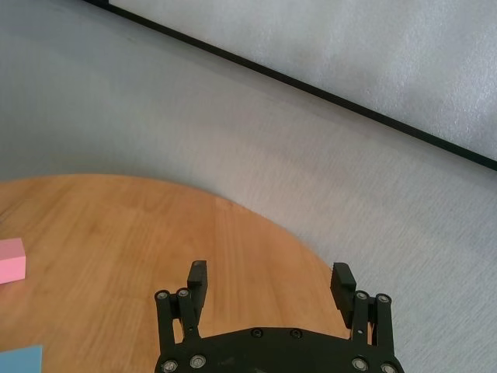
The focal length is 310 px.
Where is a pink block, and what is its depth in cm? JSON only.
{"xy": [12, 256], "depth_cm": 28.9}
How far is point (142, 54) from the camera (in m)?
0.57
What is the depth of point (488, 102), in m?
0.38
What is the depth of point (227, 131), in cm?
55.4
